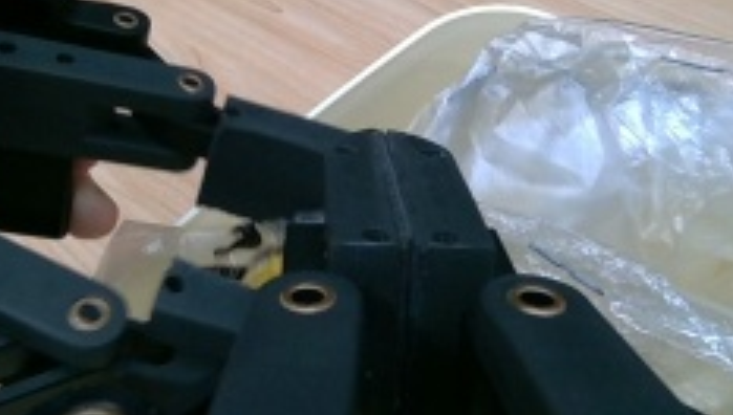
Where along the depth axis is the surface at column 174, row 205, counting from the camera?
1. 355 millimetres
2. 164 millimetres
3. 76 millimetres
1. 355 millimetres
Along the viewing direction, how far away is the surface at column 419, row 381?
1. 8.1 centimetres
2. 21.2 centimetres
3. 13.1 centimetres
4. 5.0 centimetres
1. 8.1 centimetres
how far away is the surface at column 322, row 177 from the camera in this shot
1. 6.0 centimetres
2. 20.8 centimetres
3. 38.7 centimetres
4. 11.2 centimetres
4. 11.2 centimetres
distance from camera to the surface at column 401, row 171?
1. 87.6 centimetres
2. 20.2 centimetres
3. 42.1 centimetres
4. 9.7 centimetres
4. 9.7 centimetres
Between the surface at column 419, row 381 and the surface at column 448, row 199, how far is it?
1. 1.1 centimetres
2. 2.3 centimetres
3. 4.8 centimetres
2. 2.3 centimetres
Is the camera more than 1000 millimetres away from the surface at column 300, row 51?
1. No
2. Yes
1. No
